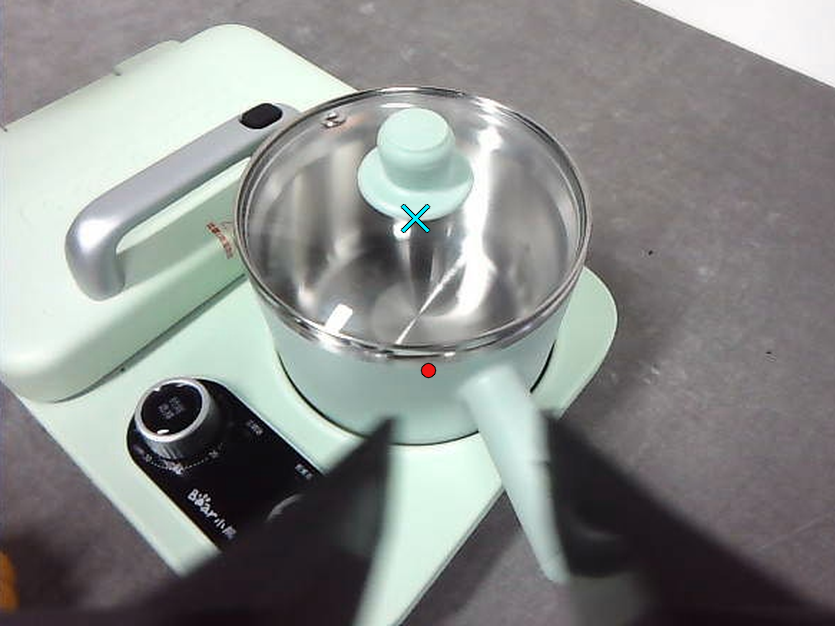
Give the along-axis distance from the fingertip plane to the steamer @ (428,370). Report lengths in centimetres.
Approx. 12.1cm.
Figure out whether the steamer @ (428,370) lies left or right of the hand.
Left.
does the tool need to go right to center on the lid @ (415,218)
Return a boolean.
False
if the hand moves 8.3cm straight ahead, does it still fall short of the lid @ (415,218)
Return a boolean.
True
